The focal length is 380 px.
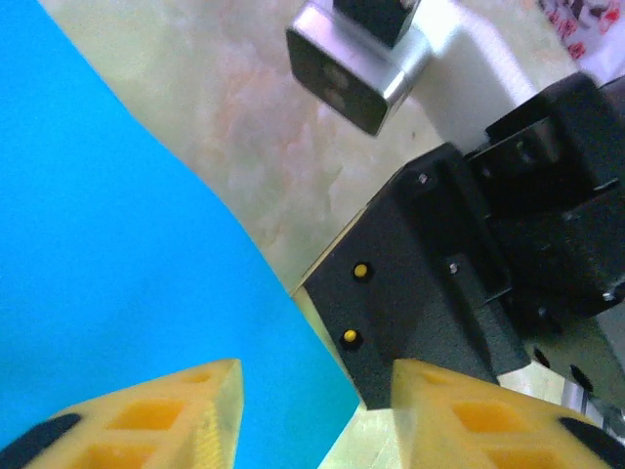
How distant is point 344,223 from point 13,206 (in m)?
0.13

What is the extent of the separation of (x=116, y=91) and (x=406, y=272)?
123mm

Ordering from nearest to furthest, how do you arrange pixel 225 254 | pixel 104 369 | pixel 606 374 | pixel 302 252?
pixel 606 374 → pixel 104 369 → pixel 225 254 → pixel 302 252

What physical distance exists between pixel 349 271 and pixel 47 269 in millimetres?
92

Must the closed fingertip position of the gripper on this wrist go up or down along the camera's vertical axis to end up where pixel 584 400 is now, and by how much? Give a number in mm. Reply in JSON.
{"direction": "down", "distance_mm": 87}

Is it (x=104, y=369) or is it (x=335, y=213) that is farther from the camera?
(x=335, y=213)

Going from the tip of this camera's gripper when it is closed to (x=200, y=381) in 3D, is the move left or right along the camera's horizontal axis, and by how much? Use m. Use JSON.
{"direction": "left", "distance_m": 0.024}

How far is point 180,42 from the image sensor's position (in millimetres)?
162

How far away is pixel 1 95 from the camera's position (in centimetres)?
12.0

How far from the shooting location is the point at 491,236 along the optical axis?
0.331 ft

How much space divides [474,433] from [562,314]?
0.04m

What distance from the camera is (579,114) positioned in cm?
7.3

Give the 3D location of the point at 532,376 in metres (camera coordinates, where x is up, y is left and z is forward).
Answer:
(-0.091, -0.141, 0.244)

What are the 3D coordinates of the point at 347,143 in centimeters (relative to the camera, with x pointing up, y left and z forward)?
(4.8, -1.8, 20.3)

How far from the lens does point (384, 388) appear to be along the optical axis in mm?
97

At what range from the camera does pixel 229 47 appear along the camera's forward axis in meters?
0.18

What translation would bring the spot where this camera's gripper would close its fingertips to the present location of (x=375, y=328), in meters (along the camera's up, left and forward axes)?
(0.006, -0.015, 0.003)

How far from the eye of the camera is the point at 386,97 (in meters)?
0.11

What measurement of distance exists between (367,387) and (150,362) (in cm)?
7.3

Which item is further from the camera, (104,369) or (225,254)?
(225,254)

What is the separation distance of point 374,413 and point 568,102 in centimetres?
14.4

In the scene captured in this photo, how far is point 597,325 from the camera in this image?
0.07m

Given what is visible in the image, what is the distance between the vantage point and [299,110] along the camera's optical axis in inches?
7.47

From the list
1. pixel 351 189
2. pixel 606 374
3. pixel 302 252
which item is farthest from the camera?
pixel 351 189

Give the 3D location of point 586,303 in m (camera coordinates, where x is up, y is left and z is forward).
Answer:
(-0.014, -0.055, 0.077)

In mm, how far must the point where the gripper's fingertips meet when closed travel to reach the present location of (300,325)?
8

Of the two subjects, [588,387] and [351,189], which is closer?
[588,387]
